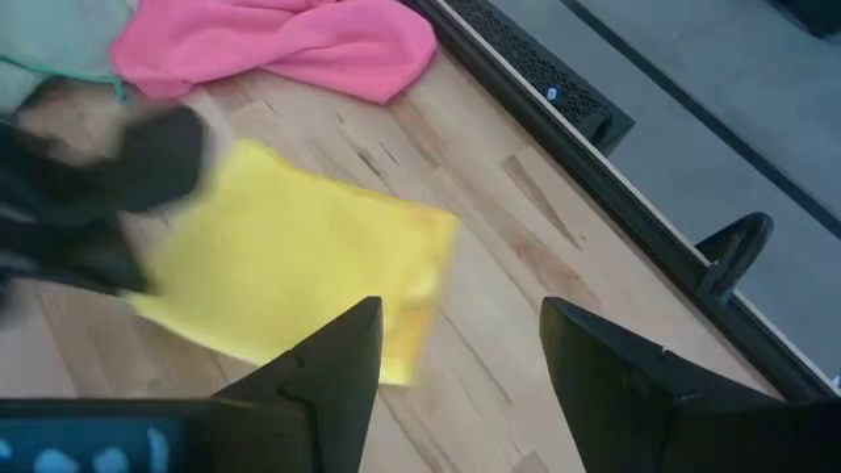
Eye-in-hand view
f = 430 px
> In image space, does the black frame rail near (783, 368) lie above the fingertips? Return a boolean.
false
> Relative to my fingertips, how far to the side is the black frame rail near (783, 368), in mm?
right 258
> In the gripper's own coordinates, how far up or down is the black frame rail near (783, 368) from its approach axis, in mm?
down 145
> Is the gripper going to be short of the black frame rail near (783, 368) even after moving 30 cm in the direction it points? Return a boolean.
false
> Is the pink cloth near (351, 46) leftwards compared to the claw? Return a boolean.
true
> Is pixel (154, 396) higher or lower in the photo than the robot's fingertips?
lower
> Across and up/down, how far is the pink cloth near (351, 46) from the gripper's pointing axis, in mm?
left 80, then up 85
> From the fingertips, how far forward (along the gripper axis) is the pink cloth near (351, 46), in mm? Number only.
344
